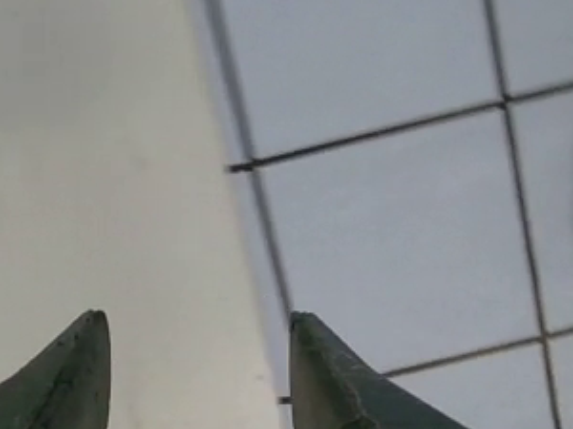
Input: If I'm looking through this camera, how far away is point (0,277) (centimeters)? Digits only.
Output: 23.8
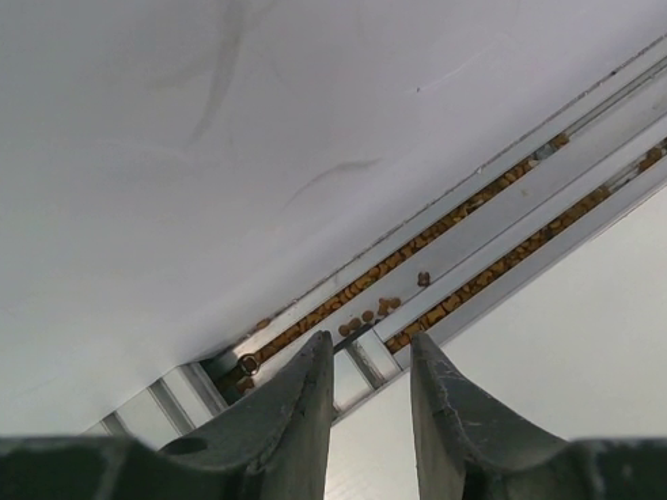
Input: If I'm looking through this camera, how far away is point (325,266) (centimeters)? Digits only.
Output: 30.0
